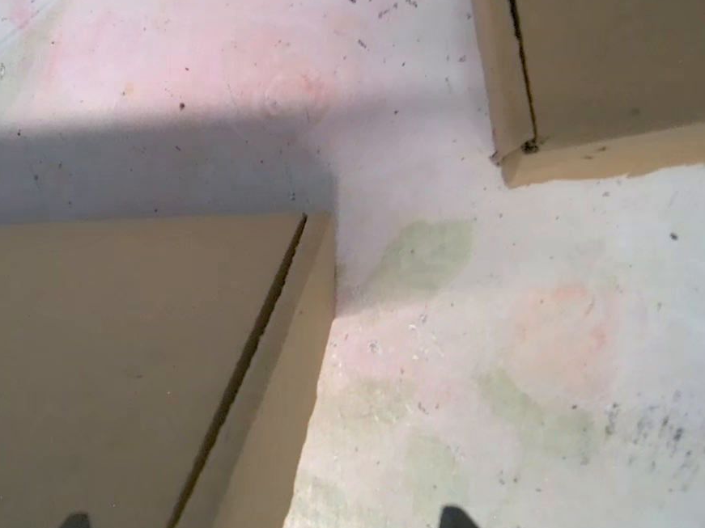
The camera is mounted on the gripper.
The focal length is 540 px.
[INFO] depth at the spot at (689,15): 183mm
[INFO] farther one between the spot at (67,314) and the spot at (418,417): the spot at (418,417)
[INFO] the spot at (164,69) distance from viewpoint: 265mm
[INFO] the spot at (162,492) or the spot at (222,160) farther away: the spot at (222,160)
[INFO] spatial distance the spot at (67,314) to the spot at (164,69): 137mm
[INFO] range the spot at (418,417) to the spot at (162,492): 154mm
[INFO] direct distance the spot at (691,292)–the spot at (689,15): 101mm
